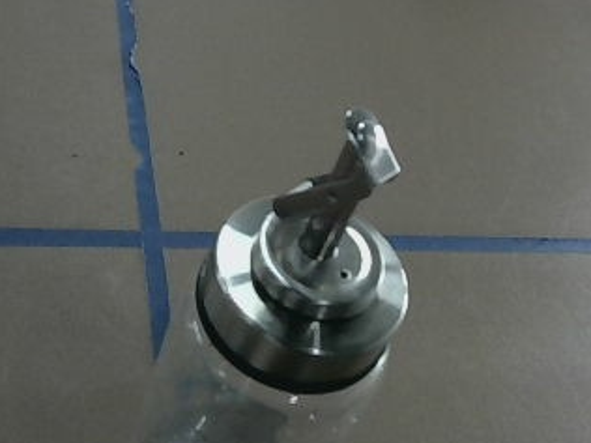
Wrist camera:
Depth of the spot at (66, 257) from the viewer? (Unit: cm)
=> The estimated depth of the spot at (66, 257) from the camera is 39.8 centimetres.
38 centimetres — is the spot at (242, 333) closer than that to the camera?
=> Yes
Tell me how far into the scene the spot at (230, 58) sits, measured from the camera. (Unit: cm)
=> The spot at (230, 58) sits 52.1 centimetres from the camera.
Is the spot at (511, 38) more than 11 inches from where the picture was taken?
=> Yes
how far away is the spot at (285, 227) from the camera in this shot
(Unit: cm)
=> The distance from the camera to the spot at (285, 227) is 21.4 centimetres.
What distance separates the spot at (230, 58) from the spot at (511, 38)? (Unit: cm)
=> The straight-line distance between the spot at (230, 58) and the spot at (511, 38) is 22.7 centimetres.
